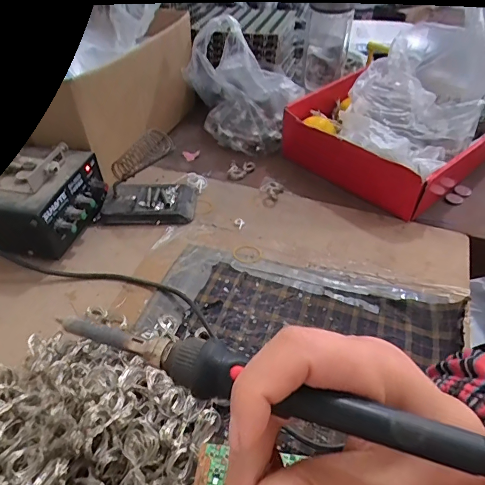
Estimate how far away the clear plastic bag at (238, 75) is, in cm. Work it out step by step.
Edges: (192, 45), (281, 138)
True span ≈ 18.2 cm
Span in the image = √((281 − 192)² + (138 − 45)²) = 129 px
Focal length ≈ 410 px
Depth = focal length × true span / span in the image = 410 × 18.2 / 129 = 57.8 cm
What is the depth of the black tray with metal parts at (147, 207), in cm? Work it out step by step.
Edges: (103, 204), (196, 204)
True span ≈ 11.4 cm
Span in the image = 196 − 103 = 93 px
Depth = focal length × true span / span in the image = 410 × 11.4 / 93 = 50.3 cm
